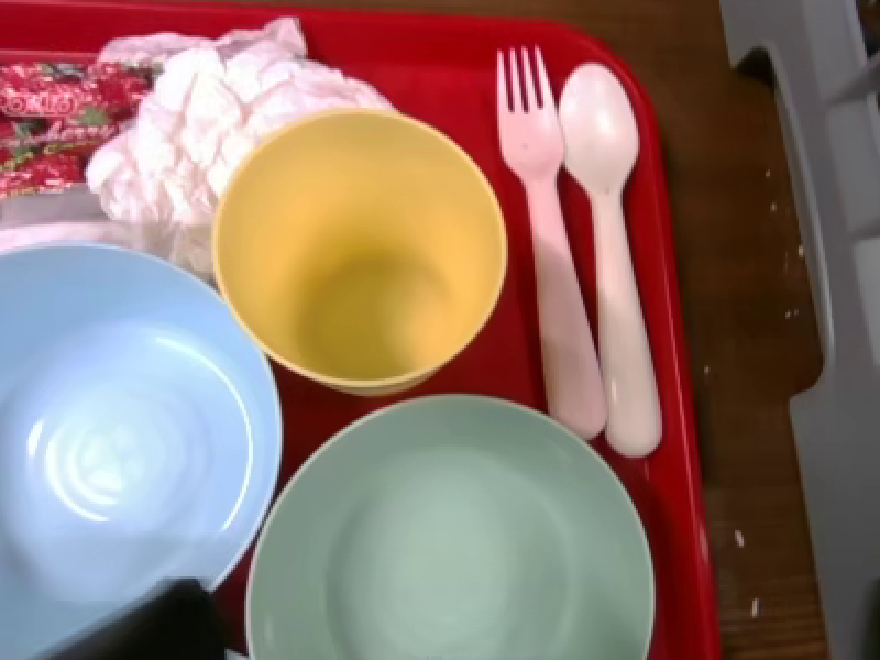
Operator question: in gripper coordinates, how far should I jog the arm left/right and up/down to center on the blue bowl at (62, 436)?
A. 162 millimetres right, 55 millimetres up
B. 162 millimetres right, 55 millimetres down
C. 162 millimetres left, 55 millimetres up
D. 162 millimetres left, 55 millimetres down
D.
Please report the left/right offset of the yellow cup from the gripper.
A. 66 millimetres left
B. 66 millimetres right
A.
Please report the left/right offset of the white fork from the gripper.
5 millimetres left
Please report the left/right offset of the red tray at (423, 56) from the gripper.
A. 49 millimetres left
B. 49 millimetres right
A.
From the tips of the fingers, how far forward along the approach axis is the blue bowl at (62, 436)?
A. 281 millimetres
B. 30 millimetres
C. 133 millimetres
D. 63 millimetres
C.
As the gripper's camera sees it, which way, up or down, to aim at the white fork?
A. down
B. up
B.
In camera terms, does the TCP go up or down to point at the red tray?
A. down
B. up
B.
